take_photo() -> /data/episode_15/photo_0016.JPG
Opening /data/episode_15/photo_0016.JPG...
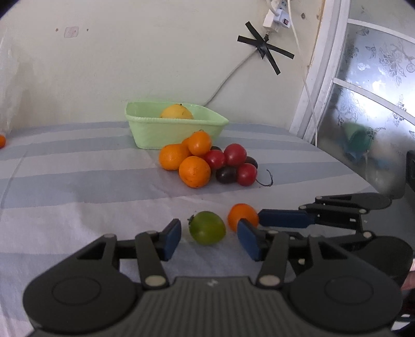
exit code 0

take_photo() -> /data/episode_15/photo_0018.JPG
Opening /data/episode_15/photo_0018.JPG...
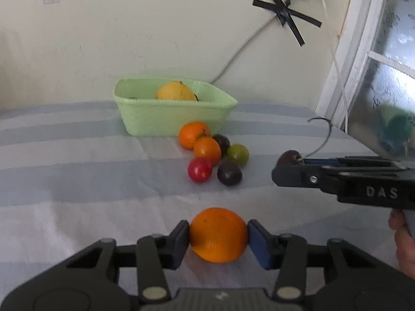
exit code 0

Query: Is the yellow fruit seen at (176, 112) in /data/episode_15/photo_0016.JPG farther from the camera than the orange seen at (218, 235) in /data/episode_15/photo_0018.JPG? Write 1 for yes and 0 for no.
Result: 1
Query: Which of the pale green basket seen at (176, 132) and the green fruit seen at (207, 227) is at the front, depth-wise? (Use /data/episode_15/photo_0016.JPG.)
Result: The green fruit
